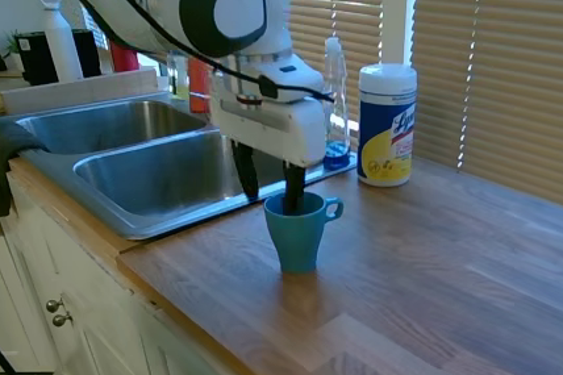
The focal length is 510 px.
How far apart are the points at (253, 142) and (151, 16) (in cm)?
20.3
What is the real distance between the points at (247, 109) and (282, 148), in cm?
7.5
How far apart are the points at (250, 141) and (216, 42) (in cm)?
18.0
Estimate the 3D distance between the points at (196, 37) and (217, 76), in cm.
20.4
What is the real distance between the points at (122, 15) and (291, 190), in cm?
26.7
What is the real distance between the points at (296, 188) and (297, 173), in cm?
2.4
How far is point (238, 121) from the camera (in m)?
0.679
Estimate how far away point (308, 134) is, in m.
0.601
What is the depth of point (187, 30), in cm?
49.2
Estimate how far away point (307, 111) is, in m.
0.595
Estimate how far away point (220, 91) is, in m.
0.680
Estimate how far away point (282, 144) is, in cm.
63.3
